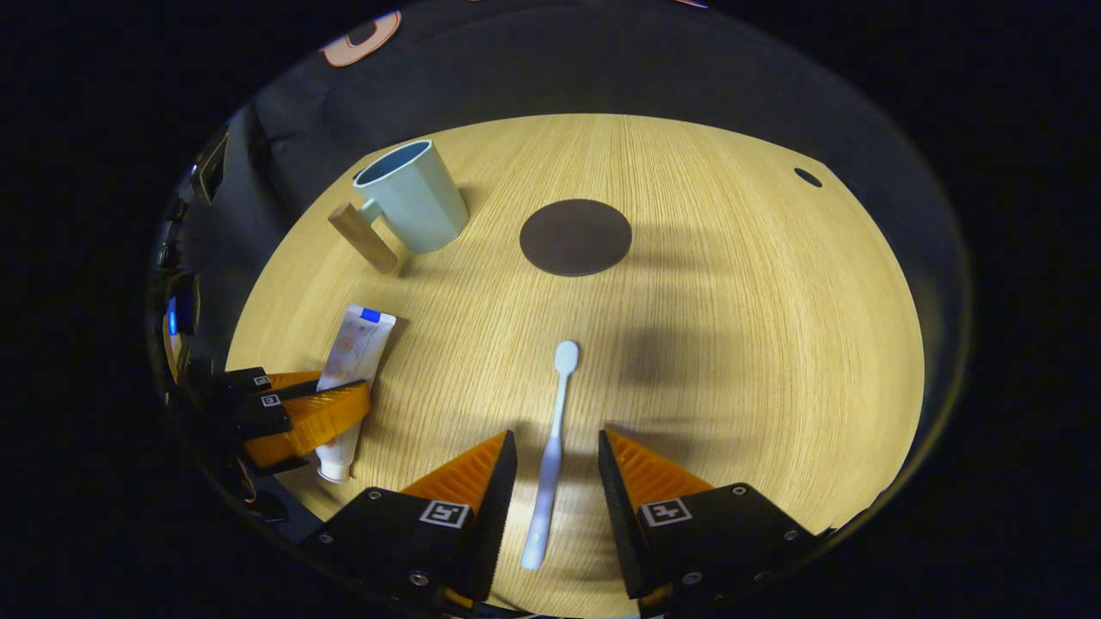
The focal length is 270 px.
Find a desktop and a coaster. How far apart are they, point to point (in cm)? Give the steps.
Desktop: pixel (731, 344), depth ≈ 14.4 cm
Coaster: pixel (575, 237), depth ≈ 19.7 cm
Difference in the image plane ≈ 12.8 cm
Depth difference = 19.7 - 14.4 = 5.3 cm
Straight-line distance = sqrt(difference in the image plane^2 + depth difference^2) = sqrt(12.8^2 + 5.3^2) = 13.9 cm
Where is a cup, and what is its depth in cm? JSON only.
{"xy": [411, 206], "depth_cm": 17.1}
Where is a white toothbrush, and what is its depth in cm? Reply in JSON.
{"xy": [553, 447], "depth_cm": 13.3}
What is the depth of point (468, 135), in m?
0.359
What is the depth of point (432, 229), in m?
0.199
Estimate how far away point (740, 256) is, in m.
0.171
